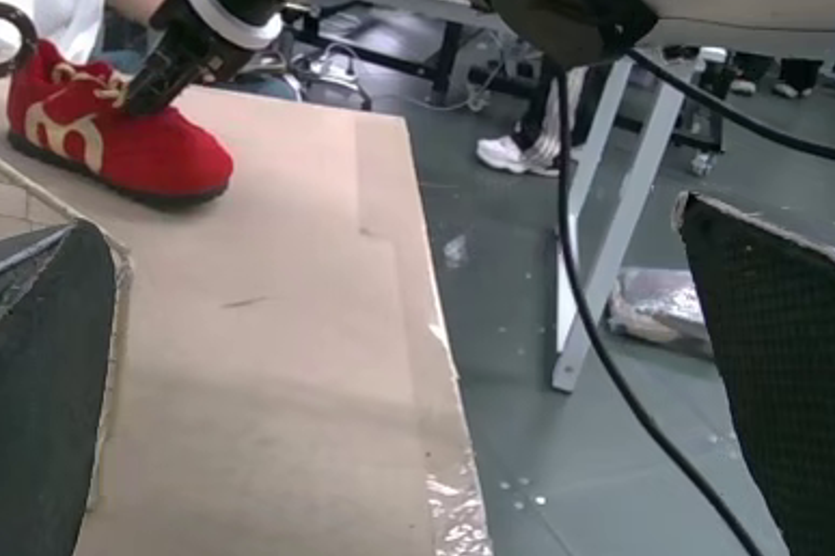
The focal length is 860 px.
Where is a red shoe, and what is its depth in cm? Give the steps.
Pixel: (165, 162)
Edges: (10, 86), (230, 177)
Size in pixels = sqrt((230 - 10)**2 + (177 - 86)**2) = 238 px
Physical size ~ 14.5 cm
Depth = focal length * physical size / size in pixels = 860 * 14.5 / 238 = 52.4 cm
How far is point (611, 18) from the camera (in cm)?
31.9
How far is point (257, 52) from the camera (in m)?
0.500
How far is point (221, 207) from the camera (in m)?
0.507
